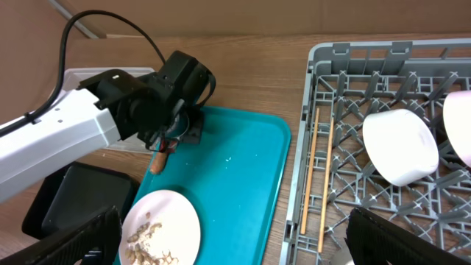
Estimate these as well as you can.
Input: Which direction and how far sideways to align the fingertips with the cup near [398, 137]?
Options: right 9 inches | left 9 inches
Output: right 9 inches
Input: In the direction the fingers point, how far is the cup near [398, 137] ahead of the jaws?
Options: 9 inches | 14 inches
Output: 9 inches
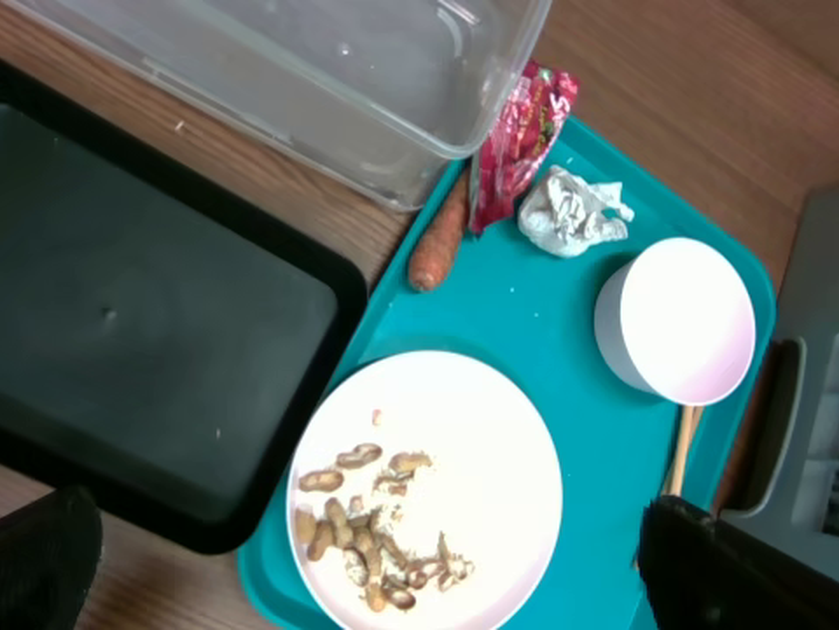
Input: Which direction and how far sideways to align the fingertips with the red wrapper?
Options: right 4 inches | left 4 inches
Output: right 4 inches
Input: In the direction the fingers point, how far is the white cup ahead of the jaws?
Options: 51 inches | 6 inches | 25 inches | 13 inches
Output: 13 inches
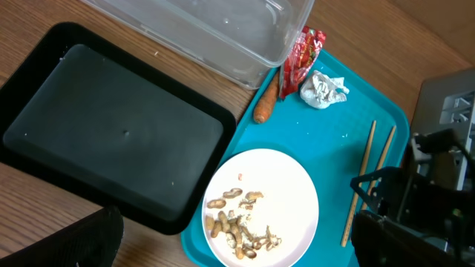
Input: Which direction and how far sideways to align the fingertips with the red snack wrapper?
Options: right 4 inches | left 4 inches
Output: right 4 inches
Input: In the direction the fingers point, how far is the red snack wrapper ahead of the jaws?
Options: 14 inches | 25 inches
Output: 14 inches
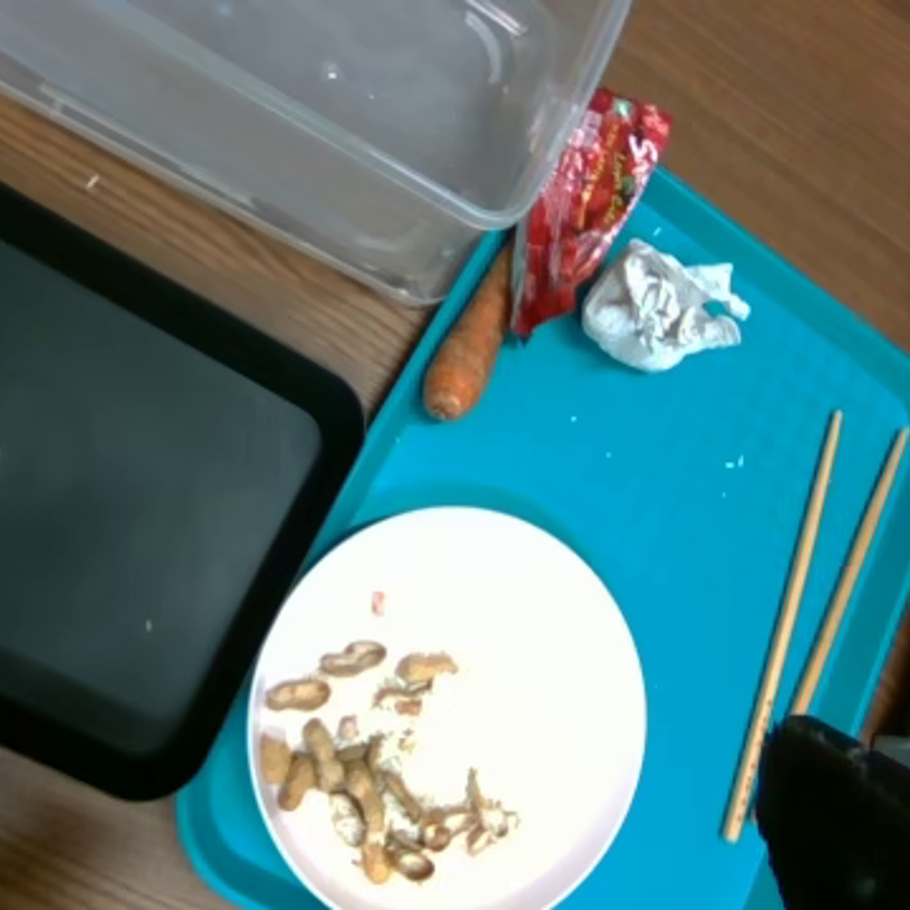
Input: Which direction and how far sideways to align the fingertips with the snack wrapper near [653, 324]?
Options: left 5 inches | right 5 inches
Output: right 5 inches
Input: In the direction the fingers point, how far is the red wrapper near [580, 213] ahead of the jaws?
Options: 24 inches | 8 inches | 44 inches | 14 inches
Output: 14 inches
